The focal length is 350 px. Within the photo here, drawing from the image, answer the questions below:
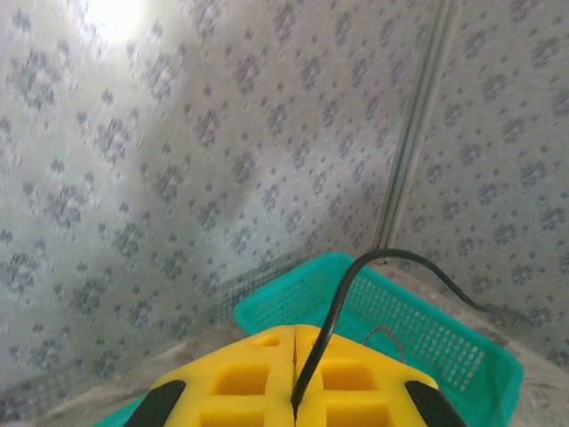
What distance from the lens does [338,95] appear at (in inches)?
22.98

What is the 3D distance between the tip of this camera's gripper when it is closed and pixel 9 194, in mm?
367

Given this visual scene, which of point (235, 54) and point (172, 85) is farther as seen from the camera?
point (235, 54)

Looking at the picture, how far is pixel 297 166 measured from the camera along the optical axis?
59.2 cm

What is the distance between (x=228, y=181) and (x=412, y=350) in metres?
0.414

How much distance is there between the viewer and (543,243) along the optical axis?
0.639 metres

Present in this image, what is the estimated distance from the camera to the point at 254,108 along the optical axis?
0.483 m

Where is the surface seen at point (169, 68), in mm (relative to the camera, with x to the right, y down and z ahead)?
(-132, -161, 384)

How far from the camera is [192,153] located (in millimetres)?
448

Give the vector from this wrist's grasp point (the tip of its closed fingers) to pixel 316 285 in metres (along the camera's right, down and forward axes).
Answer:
(0.051, 0.096, 0.554)

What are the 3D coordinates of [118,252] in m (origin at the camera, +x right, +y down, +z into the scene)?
(-0.214, 0.048, 0.437)

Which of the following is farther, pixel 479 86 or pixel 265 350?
pixel 479 86

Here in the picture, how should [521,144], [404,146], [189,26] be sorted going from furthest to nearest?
1. [404,146]
2. [521,144]
3. [189,26]

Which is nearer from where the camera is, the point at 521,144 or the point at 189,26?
the point at 189,26

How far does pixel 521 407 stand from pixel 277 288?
1.384ft

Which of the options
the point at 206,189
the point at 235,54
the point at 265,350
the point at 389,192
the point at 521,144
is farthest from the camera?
the point at 389,192

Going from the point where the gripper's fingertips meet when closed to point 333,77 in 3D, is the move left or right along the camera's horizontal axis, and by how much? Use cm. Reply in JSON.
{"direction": "right", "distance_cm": 7.1}

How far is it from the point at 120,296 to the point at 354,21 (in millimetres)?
529

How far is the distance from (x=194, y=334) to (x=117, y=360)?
0.410 ft

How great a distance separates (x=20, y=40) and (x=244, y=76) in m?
0.235

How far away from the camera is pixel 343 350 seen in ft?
0.245

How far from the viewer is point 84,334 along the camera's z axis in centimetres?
45.5

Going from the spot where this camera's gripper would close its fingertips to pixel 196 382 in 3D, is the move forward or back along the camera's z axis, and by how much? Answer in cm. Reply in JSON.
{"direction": "back", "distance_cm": 3.0}

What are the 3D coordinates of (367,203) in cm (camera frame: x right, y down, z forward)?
(18.1, -2.5, 80.2)

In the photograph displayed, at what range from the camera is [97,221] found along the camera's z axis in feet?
1.321

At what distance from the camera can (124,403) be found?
48.5 centimetres
